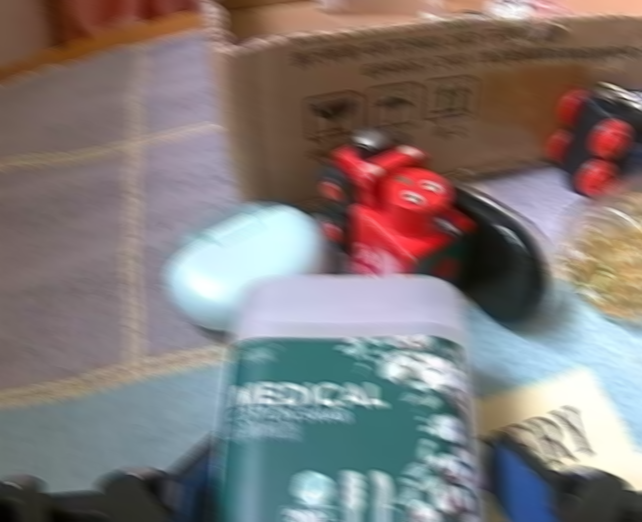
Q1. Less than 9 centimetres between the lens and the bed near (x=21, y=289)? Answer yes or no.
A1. No.

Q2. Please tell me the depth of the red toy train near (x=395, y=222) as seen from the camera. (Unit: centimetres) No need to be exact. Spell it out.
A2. Seventeen centimetres.

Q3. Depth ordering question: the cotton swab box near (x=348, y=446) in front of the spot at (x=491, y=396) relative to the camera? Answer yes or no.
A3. Yes.

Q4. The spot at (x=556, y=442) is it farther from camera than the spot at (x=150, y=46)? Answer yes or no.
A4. No.

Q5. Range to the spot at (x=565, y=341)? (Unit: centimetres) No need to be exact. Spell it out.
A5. Eighteen centimetres.

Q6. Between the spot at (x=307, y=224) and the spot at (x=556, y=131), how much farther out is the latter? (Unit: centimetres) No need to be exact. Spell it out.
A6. Four centimetres.

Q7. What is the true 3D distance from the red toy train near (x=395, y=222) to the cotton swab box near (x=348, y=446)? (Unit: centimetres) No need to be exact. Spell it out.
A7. Eight centimetres.

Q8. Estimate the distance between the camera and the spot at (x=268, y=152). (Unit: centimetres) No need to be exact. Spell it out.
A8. Twenty centimetres.

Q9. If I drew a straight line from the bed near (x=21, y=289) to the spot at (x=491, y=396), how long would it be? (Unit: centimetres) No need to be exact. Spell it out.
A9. Nineteen centimetres.

